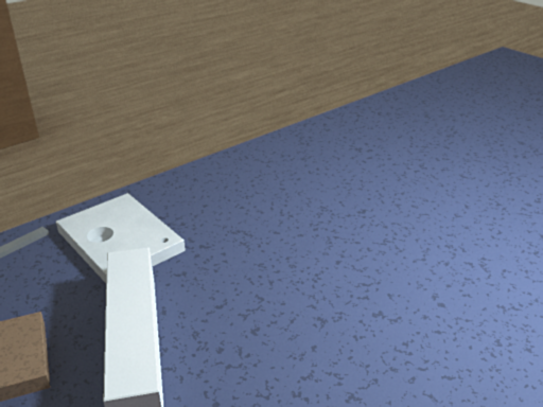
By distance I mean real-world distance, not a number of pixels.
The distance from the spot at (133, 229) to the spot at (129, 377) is 7.7 in.
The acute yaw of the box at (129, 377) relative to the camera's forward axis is 12°.
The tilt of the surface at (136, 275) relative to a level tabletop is 0°.
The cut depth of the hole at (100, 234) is 0.4 in.
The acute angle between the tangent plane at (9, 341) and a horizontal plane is 0°.
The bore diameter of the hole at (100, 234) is 0.9 in.
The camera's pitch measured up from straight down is 56°.
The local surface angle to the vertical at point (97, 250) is 90°.
